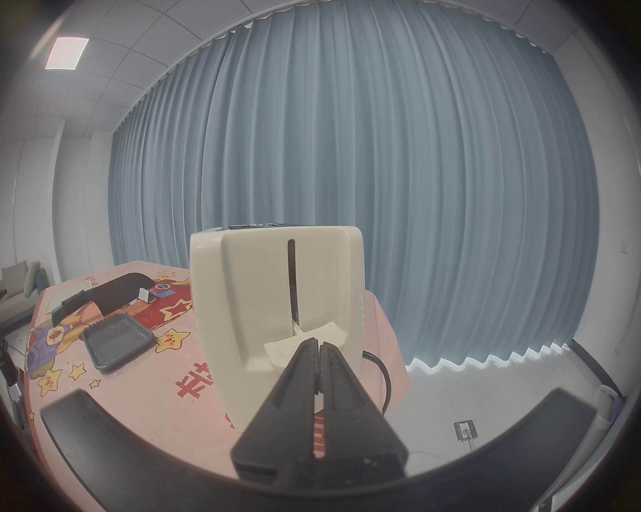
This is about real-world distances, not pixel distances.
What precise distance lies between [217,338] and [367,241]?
854 millimetres

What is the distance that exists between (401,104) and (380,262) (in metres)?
0.842

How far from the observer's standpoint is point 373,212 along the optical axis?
84.5 centimetres

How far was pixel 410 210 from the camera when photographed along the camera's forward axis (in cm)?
78.6

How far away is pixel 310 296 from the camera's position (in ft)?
0.360

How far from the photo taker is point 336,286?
0.117 metres

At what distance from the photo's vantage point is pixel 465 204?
0.670 meters

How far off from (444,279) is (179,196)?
194.2cm

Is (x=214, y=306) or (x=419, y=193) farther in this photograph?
(x=419, y=193)

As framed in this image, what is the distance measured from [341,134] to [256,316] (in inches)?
38.48

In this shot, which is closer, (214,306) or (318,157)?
(214,306)

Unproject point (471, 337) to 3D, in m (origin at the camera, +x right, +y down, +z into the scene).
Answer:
(0.921, 0.500, 0.783)

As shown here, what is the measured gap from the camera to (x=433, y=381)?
798 millimetres

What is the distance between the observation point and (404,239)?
0.820m

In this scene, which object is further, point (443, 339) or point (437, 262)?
point (443, 339)

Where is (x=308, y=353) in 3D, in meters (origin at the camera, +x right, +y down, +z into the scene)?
(-0.005, 0.044, 0.072)

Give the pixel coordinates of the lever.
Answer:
(283,349)

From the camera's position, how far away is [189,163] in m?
1.035
